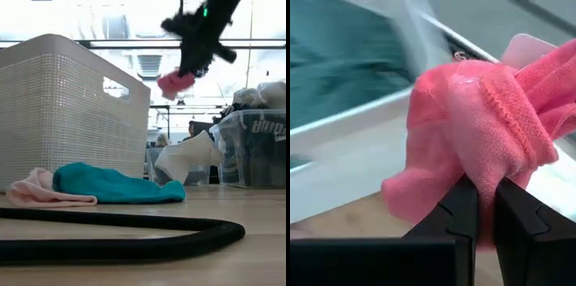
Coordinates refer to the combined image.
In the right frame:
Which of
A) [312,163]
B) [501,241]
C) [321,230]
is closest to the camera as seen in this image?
[501,241]

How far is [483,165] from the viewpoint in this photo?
8.8 cm

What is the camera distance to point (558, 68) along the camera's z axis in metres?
0.10

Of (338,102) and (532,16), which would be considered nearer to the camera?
(338,102)

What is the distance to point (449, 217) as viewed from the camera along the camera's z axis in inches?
2.63

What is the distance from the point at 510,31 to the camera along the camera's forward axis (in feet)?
5.03

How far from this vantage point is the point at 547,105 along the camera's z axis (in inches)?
4.01

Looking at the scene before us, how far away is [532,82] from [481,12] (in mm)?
1734

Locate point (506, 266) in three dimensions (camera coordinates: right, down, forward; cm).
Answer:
(2.3, 3.8, 7.7)

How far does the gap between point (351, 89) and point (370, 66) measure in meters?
0.03

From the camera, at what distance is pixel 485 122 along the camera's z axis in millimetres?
90

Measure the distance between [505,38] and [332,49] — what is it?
4.752 feet

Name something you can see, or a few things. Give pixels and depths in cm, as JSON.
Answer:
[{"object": "pink sock", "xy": [504, 136], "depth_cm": 9.0}]

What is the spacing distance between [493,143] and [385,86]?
0.615 feet

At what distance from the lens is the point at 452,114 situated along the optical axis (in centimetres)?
9.8

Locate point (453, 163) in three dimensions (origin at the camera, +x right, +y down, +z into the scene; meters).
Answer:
(0.008, 0.008, 0.100)

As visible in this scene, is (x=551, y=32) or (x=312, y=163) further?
(x=551, y=32)

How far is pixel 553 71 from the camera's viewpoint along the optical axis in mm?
99
